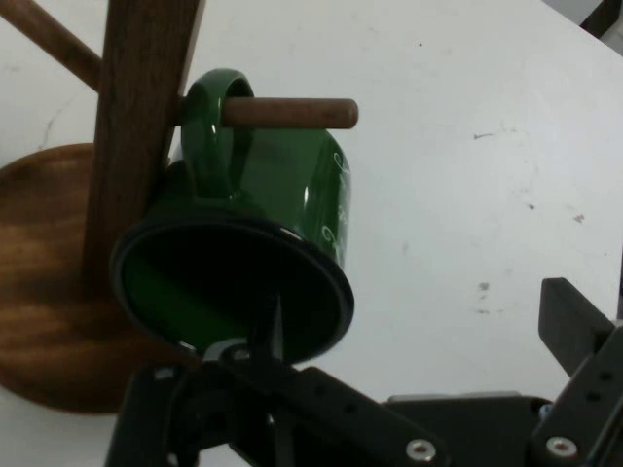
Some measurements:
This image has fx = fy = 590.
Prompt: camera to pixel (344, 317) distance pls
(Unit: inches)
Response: 8.6in

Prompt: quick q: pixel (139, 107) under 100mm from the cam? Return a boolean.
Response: False

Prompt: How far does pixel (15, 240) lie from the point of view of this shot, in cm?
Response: 27.6cm

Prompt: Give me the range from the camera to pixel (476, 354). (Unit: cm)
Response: 37.2cm

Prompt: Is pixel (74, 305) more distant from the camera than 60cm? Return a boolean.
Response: False

